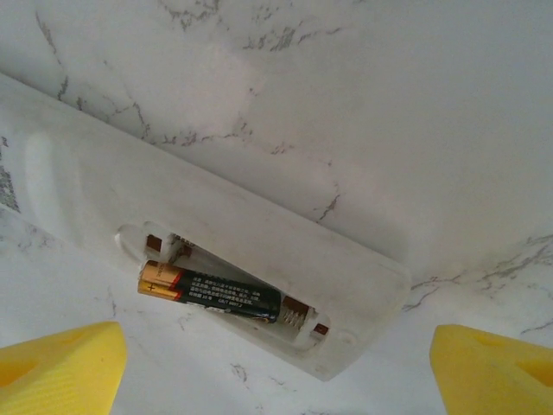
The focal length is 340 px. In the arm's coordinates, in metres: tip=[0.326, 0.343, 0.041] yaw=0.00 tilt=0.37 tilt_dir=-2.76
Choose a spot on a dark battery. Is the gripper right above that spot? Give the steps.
Dark battery: pixel (181, 284)
Going straight down, the gripper lands at: (293, 306)
Error right in the picture ~ -0.031 m
Error up in the picture ~ 0.008 m
Picture right, in the arm's axes = (cos(yaw), sin(yaw)) = (cos(0.00), sin(0.00)) = (1.000, 0.000)
Picture up, in the arm's axes = (-sin(yaw), cos(yaw)) = (0.000, 1.000)
Move = error right * picture right + error up * picture up = -0.031 * (1.000, 0.000) + 0.008 * (0.000, 1.000) = (-0.031, 0.008) m
Target = tip + move = (0.326, 0.343) + (-0.031, 0.008) = (0.295, 0.351) m
Distance to move = sqrt((-0.031)**2 + 0.008**2) = 0.032 m
Lined up (within 0.02 m)? 0.032 >= 0.02, so no
